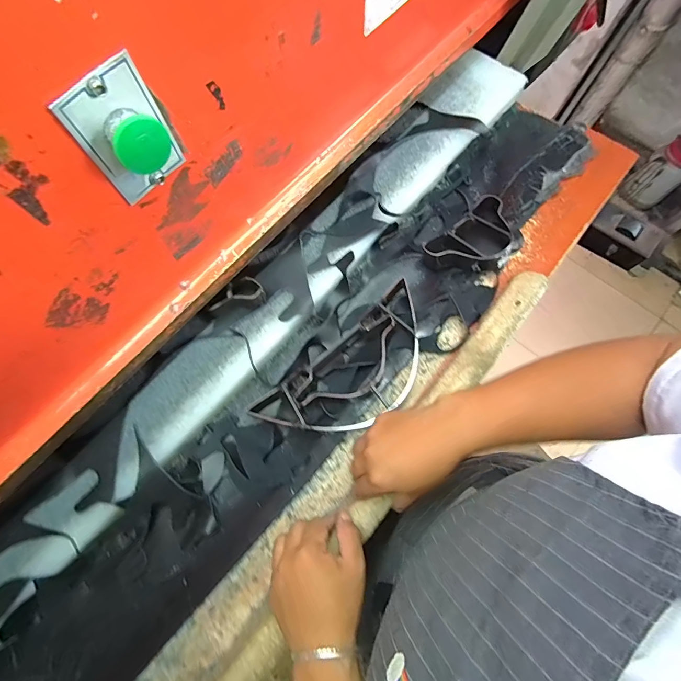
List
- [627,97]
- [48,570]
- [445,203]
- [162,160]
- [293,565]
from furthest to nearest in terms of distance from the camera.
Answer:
[627,97] > [445,203] > [48,570] > [293,565] > [162,160]

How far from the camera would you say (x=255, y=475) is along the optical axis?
0.434 meters

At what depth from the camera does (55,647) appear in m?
0.391

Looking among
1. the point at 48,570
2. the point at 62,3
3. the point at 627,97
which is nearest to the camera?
the point at 62,3

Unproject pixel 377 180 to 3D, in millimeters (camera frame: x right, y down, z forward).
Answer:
(56, -238, 541)

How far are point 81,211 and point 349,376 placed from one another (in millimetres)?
319

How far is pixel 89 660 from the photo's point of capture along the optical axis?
388 mm

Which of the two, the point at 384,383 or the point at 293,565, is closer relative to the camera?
the point at 293,565

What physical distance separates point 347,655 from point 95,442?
0.354 metres

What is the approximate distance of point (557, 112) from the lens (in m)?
1.620

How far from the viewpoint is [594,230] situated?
0.594 meters

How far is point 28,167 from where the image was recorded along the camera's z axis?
0.229m

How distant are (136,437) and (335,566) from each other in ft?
0.906

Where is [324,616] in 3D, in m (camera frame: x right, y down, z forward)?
(-0.014, 0.235, 0.309)

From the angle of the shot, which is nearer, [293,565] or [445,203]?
[293,565]

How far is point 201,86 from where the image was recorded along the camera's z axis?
0.929ft

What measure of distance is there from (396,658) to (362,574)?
0.118 m

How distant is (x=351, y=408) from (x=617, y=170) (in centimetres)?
55.2

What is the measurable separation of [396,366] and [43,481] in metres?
0.439

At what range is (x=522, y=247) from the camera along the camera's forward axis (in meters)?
0.526

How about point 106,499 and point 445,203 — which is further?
point 445,203

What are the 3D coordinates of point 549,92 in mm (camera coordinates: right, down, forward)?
(904, -1068, 1568)

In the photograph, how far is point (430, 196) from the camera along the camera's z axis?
1.878 ft
